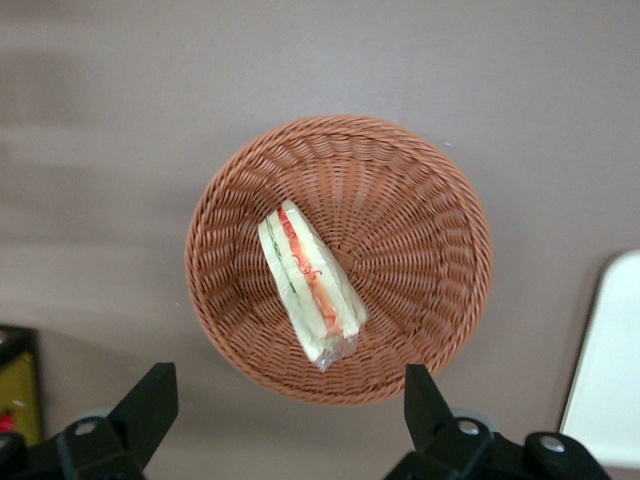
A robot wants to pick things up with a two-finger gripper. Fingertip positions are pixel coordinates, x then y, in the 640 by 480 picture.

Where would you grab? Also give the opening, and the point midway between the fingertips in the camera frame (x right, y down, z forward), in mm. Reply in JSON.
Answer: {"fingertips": [[286, 336], [355, 282]], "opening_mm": 79, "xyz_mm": [-2, 55, 332]}

